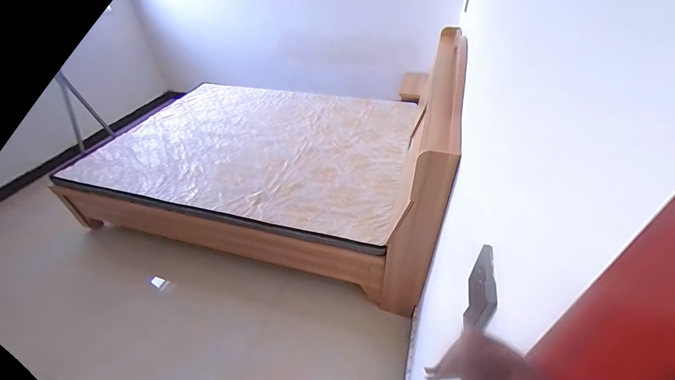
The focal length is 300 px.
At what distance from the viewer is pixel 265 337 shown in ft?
5.738

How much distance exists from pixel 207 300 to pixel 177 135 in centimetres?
110.9

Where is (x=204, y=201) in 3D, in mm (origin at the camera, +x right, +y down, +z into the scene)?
(-698, 61, 1589)

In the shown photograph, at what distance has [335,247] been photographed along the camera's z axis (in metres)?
1.402

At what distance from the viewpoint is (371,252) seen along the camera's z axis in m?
1.315

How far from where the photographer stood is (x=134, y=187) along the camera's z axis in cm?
168.4

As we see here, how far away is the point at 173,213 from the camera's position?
1637 millimetres

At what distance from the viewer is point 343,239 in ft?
4.438

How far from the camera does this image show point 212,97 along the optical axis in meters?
2.417

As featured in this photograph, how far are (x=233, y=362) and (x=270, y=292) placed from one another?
469 millimetres

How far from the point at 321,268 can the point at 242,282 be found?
0.547 meters

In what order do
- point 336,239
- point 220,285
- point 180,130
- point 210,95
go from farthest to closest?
point 210,95, point 180,130, point 220,285, point 336,239

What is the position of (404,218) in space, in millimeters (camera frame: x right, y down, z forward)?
(241, 104, 1089)

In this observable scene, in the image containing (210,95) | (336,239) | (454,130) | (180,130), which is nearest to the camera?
(454,130)

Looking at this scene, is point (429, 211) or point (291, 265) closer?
point (429, 211)

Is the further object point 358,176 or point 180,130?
point 180,130

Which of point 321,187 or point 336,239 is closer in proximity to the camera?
point 336,239

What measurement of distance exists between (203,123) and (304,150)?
84.0cm

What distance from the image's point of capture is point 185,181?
68.65 inches

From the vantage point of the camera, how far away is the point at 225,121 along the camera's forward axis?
221.1cm

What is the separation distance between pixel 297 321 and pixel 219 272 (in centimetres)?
54.8

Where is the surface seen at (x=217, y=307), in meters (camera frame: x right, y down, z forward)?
(-0.729, 0.716, 1.850)

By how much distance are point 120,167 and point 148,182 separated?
13.10 inches
